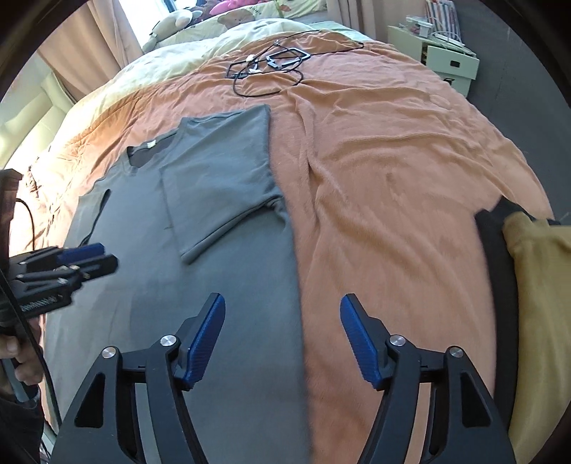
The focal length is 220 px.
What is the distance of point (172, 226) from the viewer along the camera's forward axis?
0.849ft

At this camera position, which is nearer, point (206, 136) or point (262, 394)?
point (262, 394)

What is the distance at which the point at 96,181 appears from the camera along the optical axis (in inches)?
17.14

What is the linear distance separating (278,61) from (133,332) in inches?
24.84

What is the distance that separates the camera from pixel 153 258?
0.814 ft

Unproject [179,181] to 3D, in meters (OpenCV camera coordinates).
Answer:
(-0.152, -0.089, 0.299)

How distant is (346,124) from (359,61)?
282 millimetres

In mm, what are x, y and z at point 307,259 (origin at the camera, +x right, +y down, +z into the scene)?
(20, 15, 202)

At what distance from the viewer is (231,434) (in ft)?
0.477

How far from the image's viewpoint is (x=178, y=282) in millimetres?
226

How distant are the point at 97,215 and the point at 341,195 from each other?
0.464 m

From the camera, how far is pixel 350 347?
161 mm

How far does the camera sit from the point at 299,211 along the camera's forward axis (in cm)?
22.7

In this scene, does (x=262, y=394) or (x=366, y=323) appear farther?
(x=262, y=394)

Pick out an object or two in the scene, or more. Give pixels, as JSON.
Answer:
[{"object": "mustard-yellow garment", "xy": [542, 285]}]

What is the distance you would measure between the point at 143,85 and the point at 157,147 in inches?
19.91

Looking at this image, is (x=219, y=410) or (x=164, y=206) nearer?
(x=219, y=410)

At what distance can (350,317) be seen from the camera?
3.82 inches
